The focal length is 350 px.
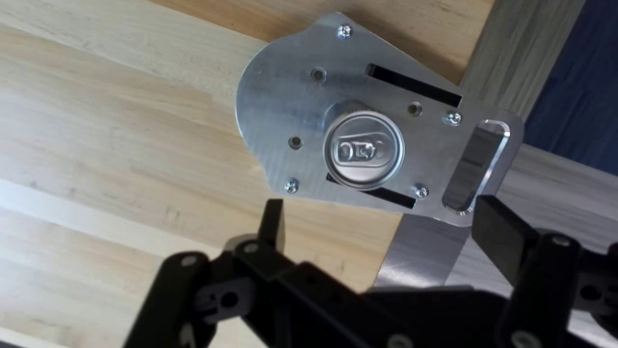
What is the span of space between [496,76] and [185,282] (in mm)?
1196

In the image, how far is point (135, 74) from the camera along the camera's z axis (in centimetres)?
34.7

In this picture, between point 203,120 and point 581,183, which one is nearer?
point 203,120

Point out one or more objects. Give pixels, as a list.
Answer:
- flat platform [278, 96]

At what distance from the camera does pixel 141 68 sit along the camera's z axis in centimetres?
34.6

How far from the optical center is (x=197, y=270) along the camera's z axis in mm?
105

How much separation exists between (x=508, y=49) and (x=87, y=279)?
1.172m

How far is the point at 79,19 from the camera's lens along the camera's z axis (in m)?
0.336

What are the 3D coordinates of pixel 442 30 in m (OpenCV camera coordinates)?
(0.122, -0.136, 0.333)

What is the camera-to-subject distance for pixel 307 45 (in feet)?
1.054

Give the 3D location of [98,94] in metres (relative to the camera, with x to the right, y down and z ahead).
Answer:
(-0.213, -0.081, 0.353)

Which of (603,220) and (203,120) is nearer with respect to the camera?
(203,120)

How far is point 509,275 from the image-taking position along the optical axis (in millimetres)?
134

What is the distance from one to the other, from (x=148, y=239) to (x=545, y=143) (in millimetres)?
1208

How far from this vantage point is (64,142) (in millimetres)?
366

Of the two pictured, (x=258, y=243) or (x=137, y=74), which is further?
(x=137, y=74)

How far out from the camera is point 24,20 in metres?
0.337

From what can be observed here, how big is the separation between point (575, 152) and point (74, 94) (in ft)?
4.416
